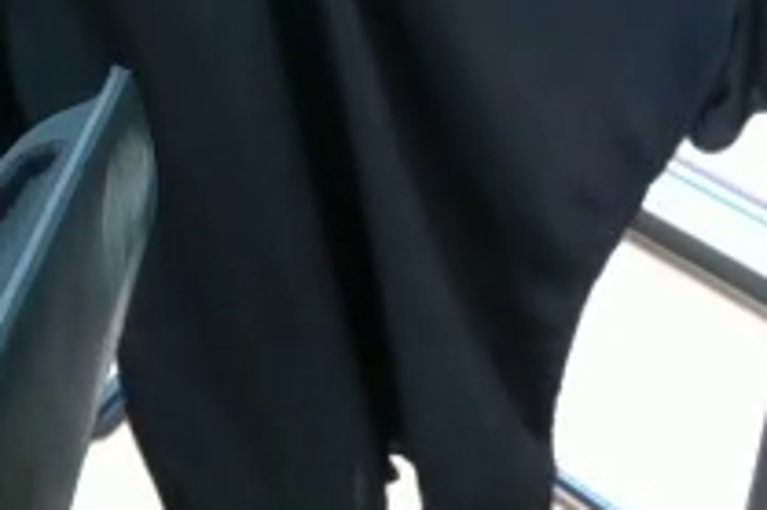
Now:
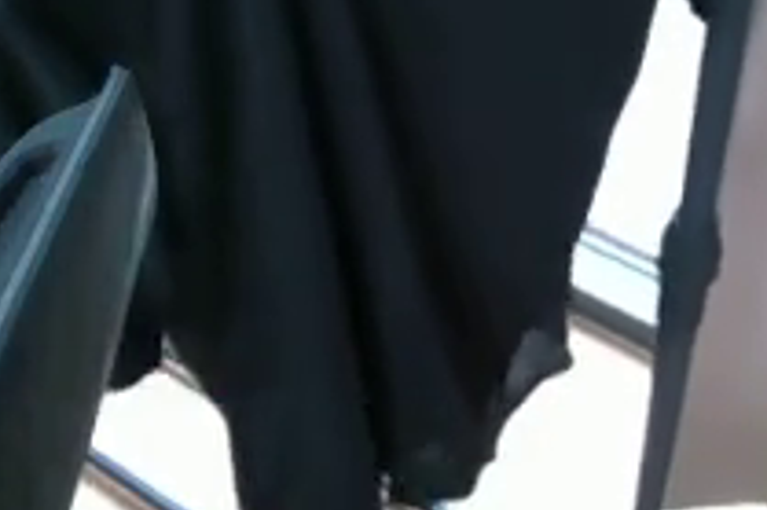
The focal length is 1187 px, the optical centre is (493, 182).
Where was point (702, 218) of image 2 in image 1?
out of view
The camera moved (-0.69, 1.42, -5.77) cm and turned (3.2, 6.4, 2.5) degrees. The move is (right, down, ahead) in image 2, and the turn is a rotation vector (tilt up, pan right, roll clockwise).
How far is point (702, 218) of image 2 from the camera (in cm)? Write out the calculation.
Same point in image 1: out of view, so can't triangulate
Depth by eye ≈ 59.5 cm
